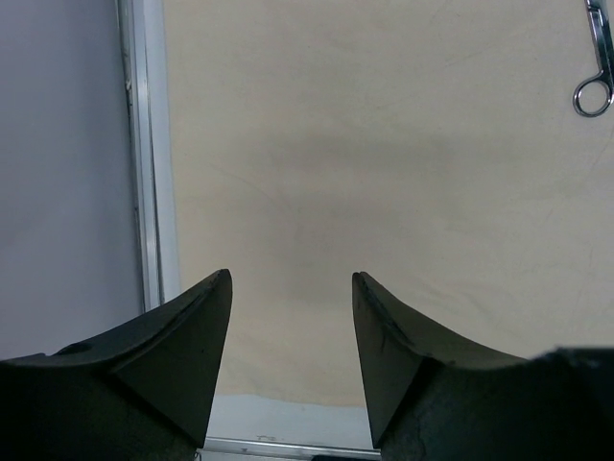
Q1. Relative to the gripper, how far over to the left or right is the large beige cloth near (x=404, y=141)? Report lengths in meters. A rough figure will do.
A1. The sideways correction needed to align the end effector with the large beige cloth near (x=404, y=141) is 0.08 m to the right.

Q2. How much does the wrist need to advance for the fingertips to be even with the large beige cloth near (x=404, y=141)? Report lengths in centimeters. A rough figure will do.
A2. Projected onto the approach axis, the distance from the fingertips to the large beige cloth near (x=404, y=141) comes to 16 cm.

